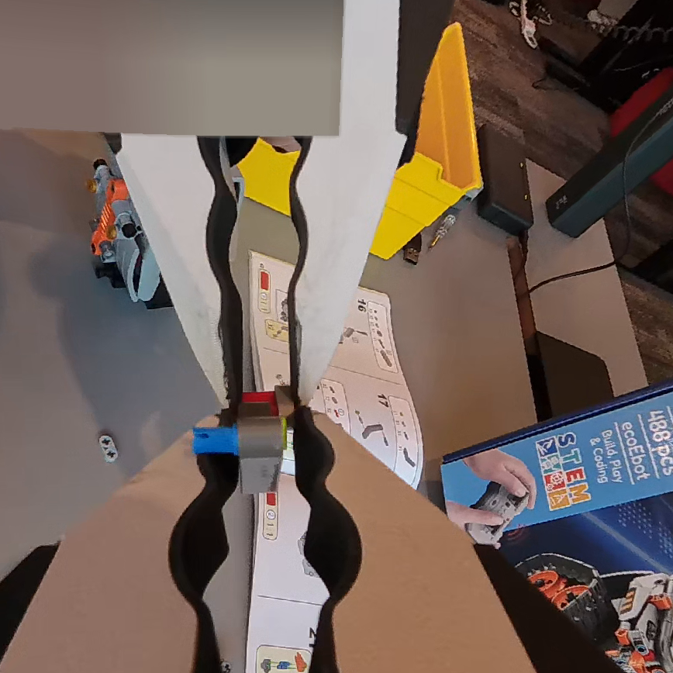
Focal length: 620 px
measured depth of the open instruction booklet at column 367, row 374: 0.467 m
the surface at column 520, row 411 observed depth: 0.558 m
the blue pin at column 212, row 444 distance from viewpoint: 0.116 m
depth at the small orange-grey model at column 121, row 246: 0.369 m
the yellow bin at column 431, row 181 depth value: 0.500 m
